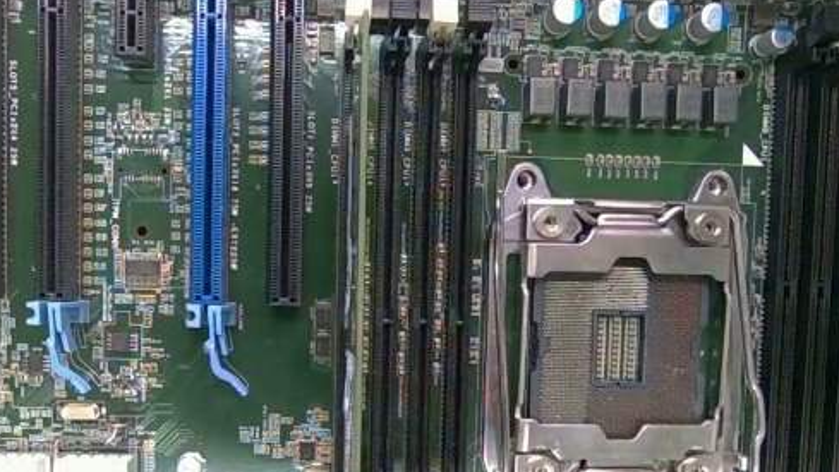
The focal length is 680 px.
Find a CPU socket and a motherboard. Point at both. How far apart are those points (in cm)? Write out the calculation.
CPU socket: at (621, 371), depth ~ 19.4 cm
Motherboard: at (232, 234), depth ~ 18.9 cm
Gap in the image plane ~ 11.8 cm
Depth gap = 19.4 - 18.9 = 0.5 cm
Straight-line distance = sqrt(gap in the image plane**2 + depth gap**2) = sqrt(11.8**2 + 0.5**2) = 11.8 cm
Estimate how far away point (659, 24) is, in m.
0.183
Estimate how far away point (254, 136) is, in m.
0.188
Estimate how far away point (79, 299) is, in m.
0.187
